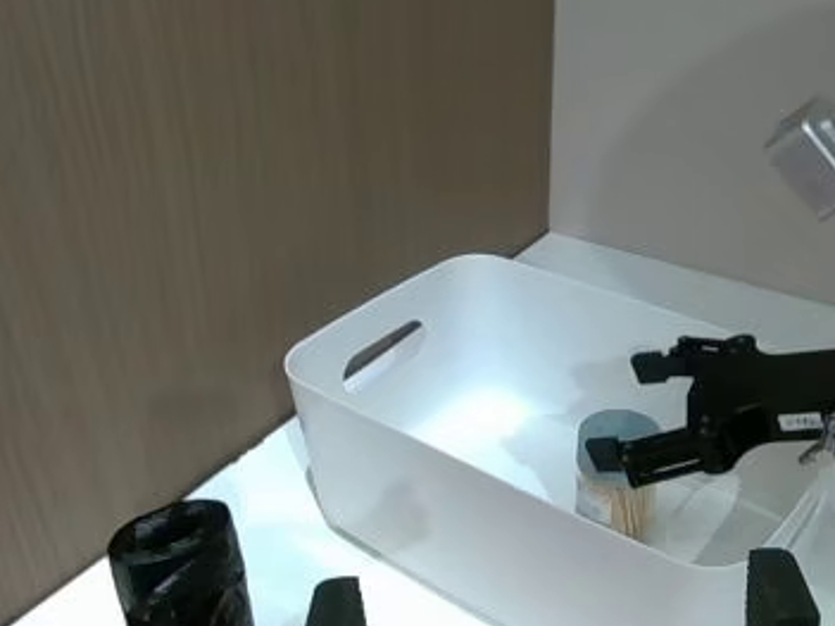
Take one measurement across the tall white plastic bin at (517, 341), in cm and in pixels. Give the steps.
Actual size ~ 22.0 cm
Edge pixels: (464, 606), (625, 298)
Size in the image = sqrt((625 - 464)**2 + (606 - 298)**2) = 348 px
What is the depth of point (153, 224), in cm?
54.4
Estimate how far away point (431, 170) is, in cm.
77.2
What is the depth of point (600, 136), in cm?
90.6
